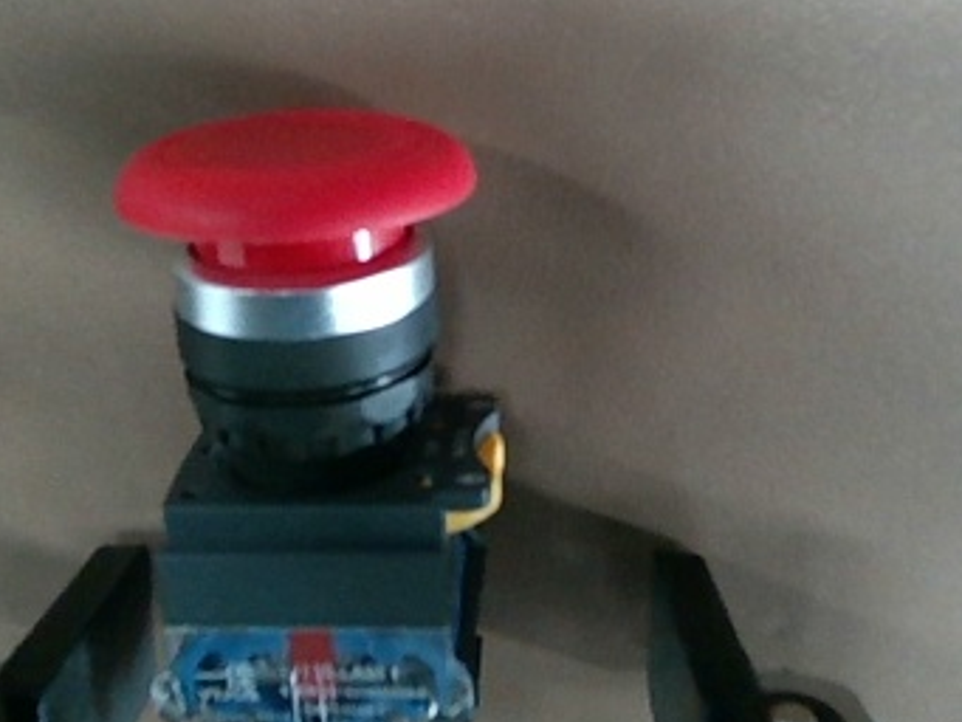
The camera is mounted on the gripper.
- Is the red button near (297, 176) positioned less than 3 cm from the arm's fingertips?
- nope
